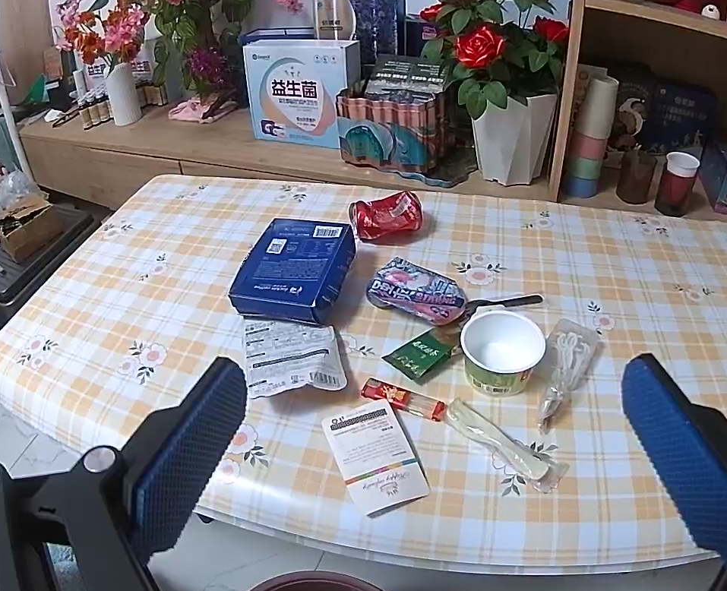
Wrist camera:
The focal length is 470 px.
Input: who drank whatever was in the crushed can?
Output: there's no way to tell from the photo who drank it.
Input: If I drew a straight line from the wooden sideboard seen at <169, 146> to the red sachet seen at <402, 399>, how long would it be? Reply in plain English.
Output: My estimate is 986 mm.
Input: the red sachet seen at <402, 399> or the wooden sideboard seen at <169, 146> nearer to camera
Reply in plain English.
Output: The red sachet is closer.
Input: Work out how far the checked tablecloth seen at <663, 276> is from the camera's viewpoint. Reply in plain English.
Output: I'd say 584 mm.
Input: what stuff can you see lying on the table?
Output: there's a crushed red can, a dark blue box, a white tub, a printed card, and several packets and wrappers.
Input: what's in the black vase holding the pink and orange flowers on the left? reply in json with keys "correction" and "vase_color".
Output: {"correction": "the vase with the pink and orange flowers is white, not black", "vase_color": "white"}
